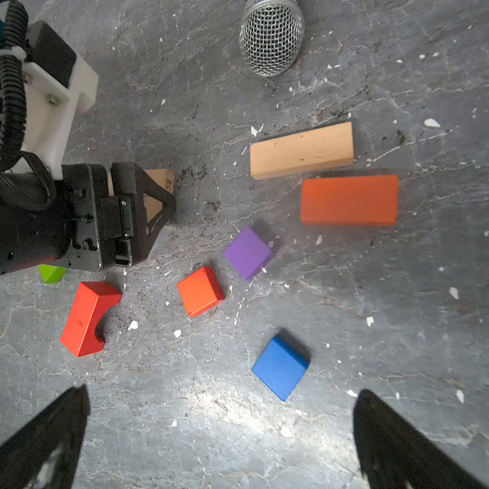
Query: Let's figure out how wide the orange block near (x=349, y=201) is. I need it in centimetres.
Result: 3.1 centimetres
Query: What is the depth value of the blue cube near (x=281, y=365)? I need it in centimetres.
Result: 19.3 centimetres
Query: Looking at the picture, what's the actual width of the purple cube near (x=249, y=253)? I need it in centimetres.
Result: 3.0 centimetres
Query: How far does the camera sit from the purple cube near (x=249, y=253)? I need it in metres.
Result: 0.213 metres
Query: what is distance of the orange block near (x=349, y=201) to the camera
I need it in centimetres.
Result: 18.7 centimetres
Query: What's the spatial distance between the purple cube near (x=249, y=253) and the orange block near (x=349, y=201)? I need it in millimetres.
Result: 79 millimetres
